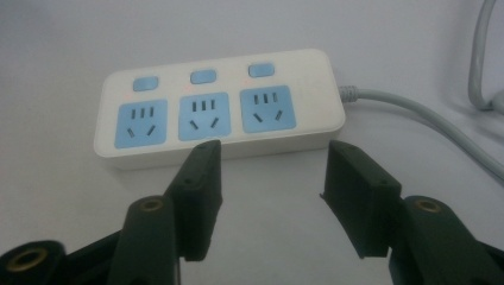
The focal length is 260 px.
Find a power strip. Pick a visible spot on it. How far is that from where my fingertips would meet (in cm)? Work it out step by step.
Where the fingertips would meet: pixel (272, 157), depth ≈ 11.2 cm
Power strip: pixel (219, 107), depth ≈ 17.5 cm
Forward = object depth − fingertip depth = 17.5 − 11.2 = 6.3 cm
Right of the fingertips ≈ -3.1 cm
Down from the fingertips ≈ -3.0 cm
Total distance = √(forward² + right² + down²) = √(6.3² + (-3.1)² + (-3.0)²) = 7.6 cm
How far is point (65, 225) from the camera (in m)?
0.178
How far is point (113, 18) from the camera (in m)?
0.257
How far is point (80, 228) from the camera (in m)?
0.177
